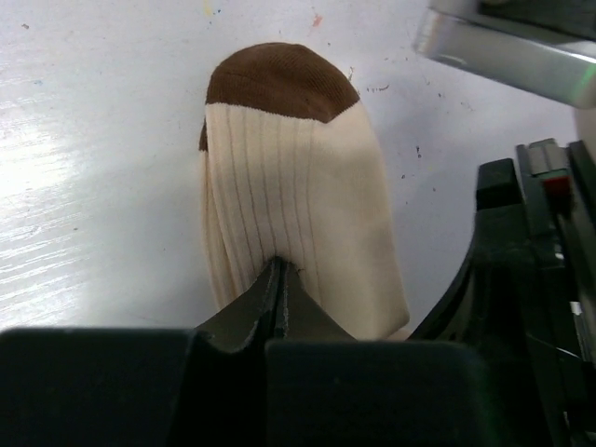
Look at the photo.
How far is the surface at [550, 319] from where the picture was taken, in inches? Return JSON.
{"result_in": 3.1}
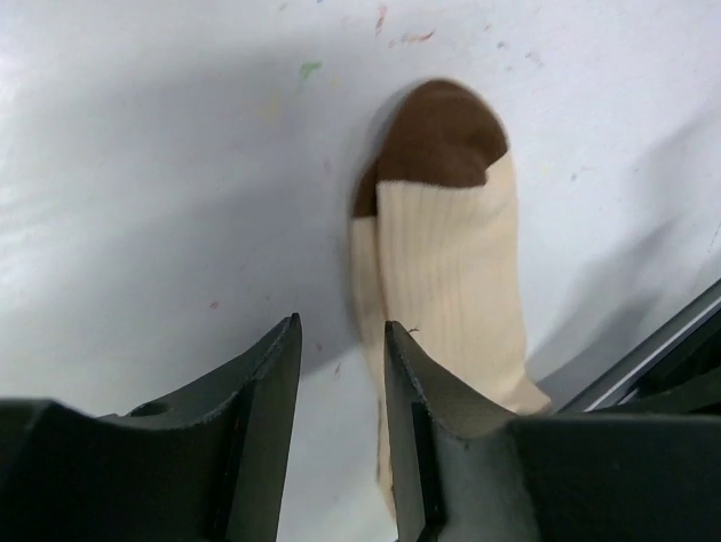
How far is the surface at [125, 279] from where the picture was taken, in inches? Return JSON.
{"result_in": 5.0}
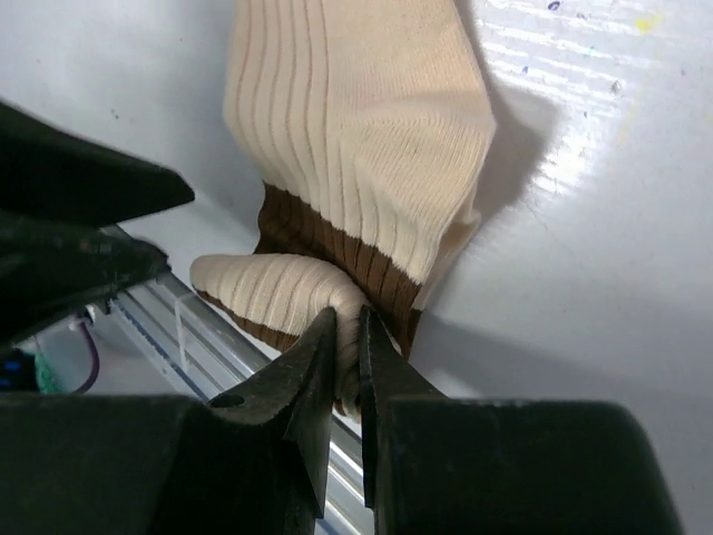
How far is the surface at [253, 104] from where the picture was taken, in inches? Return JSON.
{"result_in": 5.6}
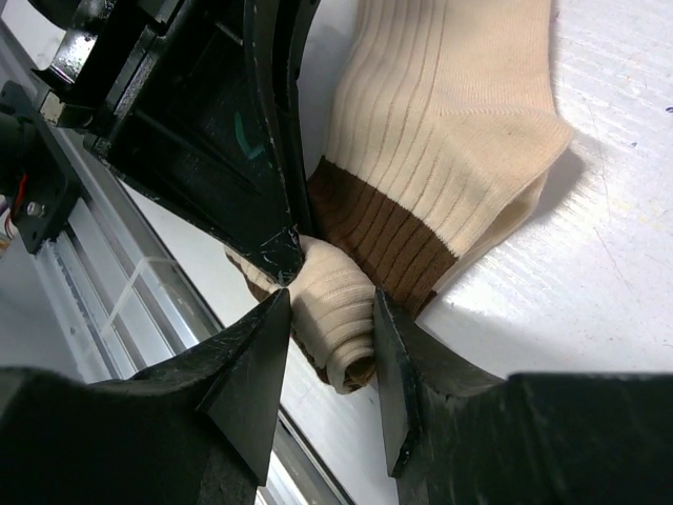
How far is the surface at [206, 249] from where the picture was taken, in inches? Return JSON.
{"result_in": 8.8}
